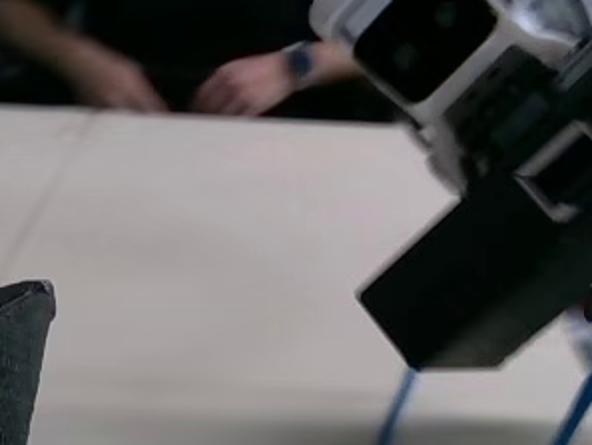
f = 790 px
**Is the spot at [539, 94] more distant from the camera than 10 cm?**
Yep.

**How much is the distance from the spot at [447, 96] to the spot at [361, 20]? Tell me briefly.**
3.7 cm

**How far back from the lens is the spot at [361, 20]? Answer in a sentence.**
The camera is 24.7 cm from the spot at [361, 20].

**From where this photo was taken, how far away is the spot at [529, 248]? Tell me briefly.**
About 22.6 cm.

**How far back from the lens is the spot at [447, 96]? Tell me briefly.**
Roughly 25.6 cm.

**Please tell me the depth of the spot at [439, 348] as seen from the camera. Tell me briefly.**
23.4 cm.

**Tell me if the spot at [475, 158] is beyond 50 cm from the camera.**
Nope.

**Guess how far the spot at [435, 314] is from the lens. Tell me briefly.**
23.5 cm or so.

